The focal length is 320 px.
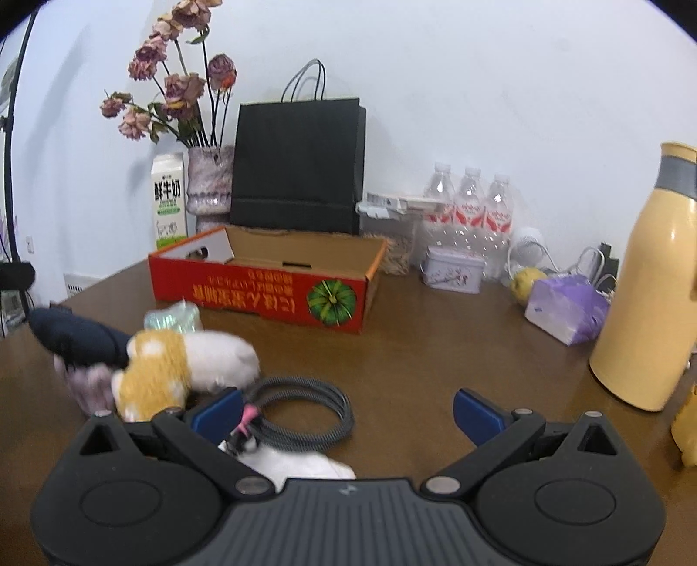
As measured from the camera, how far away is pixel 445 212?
57.9 centimetres

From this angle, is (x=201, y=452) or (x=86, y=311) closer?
(x=201, y=452)

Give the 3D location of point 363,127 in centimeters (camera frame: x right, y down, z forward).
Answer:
(2.5, -34.9, 53.4)

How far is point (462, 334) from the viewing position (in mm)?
408

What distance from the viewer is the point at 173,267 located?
402 mm

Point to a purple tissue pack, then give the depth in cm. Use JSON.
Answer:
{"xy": [566, 311], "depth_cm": 39.2}

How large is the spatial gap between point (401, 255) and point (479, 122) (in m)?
0.335

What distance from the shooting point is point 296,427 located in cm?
24.4

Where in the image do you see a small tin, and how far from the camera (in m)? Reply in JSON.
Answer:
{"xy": [455, 272], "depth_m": 0.545}

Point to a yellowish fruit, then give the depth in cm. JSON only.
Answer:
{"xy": [524, 278], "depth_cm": 48.9}

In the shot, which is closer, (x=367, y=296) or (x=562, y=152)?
(x=367, y=296)

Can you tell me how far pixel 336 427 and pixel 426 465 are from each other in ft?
0.241

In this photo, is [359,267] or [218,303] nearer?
[218,303]

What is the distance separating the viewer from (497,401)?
285 millimetres

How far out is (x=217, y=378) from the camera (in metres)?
0.245

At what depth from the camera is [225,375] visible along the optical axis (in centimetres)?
24.8

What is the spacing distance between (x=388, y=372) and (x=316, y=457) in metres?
0.138

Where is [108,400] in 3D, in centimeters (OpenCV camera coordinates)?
(-20.4, 7.3, 21.0)

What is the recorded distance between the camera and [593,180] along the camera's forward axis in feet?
1.702

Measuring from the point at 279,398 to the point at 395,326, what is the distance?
203 millimetres

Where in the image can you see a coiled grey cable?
(304, 412)
